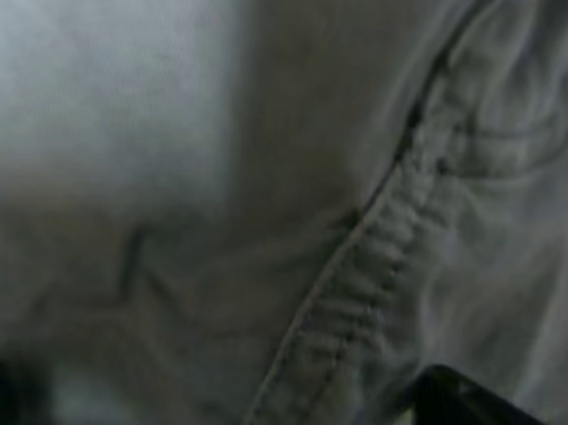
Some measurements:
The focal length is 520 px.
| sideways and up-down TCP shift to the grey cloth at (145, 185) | left 0.5 inches and up 1.2 inches |
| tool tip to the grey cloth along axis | 0.9 inches |
